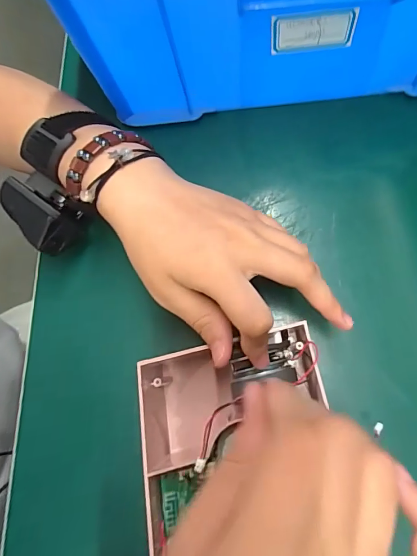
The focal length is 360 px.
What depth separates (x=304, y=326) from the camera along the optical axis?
220mm

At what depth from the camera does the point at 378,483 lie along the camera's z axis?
0.432 ft

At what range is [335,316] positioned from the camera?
21.3cm

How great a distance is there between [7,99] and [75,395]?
22.0cm

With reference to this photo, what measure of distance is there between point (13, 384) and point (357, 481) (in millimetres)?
258

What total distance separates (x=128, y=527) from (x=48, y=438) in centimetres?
7.7

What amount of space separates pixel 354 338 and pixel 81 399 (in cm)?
19.8

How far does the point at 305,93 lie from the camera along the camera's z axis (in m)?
0.287

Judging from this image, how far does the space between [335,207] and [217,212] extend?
117mm

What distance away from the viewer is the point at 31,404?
0.302 meters

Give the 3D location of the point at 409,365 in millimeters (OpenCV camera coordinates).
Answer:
(140, 55, 245)

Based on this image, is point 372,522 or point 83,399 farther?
point 83,399

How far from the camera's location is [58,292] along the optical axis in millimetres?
294

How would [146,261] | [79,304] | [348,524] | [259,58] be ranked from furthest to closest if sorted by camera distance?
1. [79,304]
2. [259,58]
3. [146,261]
4. [348,524]

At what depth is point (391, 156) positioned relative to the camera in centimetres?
27.7

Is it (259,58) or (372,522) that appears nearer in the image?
(372,522)

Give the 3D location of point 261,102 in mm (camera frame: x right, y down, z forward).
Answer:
(51, -165, 299)

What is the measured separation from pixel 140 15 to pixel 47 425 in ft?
0.940

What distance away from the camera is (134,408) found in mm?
307

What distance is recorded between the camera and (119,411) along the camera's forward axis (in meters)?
0.307

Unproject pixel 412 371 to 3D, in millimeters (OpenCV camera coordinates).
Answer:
(142, 58, 244)

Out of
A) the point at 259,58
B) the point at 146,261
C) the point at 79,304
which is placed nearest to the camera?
the point at 146,261

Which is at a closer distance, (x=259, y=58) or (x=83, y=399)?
(x=259, y=58)
